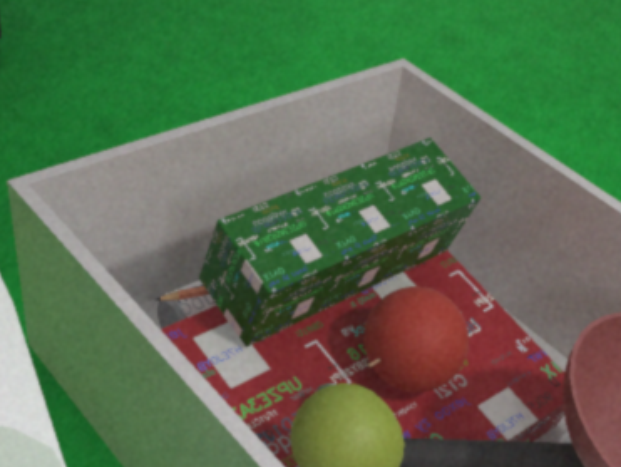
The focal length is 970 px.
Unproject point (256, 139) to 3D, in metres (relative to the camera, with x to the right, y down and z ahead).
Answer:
(-0.047, -0.082, 0.851)

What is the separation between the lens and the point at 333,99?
887 mm

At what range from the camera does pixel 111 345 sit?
66.6cm

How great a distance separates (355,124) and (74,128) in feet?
1.134

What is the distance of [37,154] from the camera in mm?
1042

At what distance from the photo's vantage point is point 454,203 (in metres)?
0.764

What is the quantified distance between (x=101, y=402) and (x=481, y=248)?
39.0 cm

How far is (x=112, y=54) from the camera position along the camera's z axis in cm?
122.5

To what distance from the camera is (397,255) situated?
0.764 m

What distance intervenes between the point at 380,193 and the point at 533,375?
0.193m

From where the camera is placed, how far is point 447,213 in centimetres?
75.6

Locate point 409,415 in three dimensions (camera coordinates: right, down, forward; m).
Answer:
(0.074, 0.137, 0.717)

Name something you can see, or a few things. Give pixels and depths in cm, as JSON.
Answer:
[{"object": "box", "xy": [333, 238], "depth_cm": 70.9}]

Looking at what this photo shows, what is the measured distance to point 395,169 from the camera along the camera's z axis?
768mm
